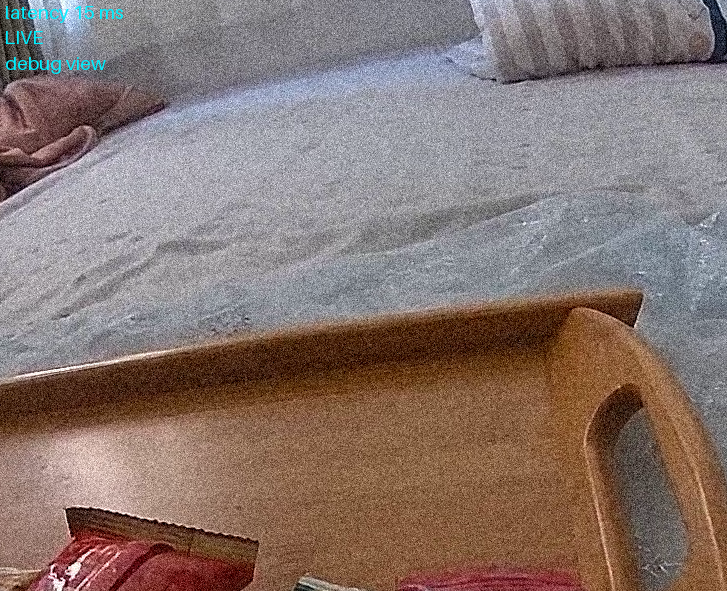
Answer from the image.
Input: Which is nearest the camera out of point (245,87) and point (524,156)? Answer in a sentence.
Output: Point (524,156) is nearer the lens.
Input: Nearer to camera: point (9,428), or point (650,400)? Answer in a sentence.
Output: It looks like point (650,400) is nearer.
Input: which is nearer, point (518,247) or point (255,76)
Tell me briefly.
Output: Point (518,247).
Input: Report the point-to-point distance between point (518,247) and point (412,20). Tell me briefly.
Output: 125.9 cm
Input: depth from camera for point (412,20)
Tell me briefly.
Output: Close to 154.0 cm.
